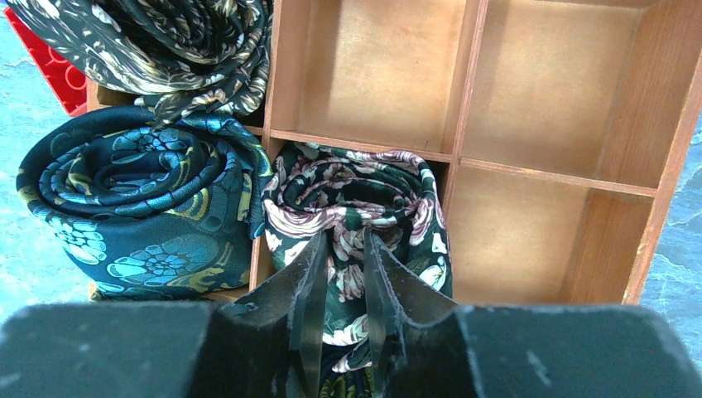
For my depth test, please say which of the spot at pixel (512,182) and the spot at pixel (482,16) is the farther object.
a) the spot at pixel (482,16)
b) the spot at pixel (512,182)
b) the spot at pixel (512,182)
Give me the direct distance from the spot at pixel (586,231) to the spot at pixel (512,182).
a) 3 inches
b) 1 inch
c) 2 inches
c) 2 inches
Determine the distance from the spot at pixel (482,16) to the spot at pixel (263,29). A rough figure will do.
4 inches.
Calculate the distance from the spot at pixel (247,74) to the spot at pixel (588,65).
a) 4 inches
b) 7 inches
b) 7 inches
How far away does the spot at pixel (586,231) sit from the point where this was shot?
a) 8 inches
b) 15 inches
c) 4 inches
a) 8 inches
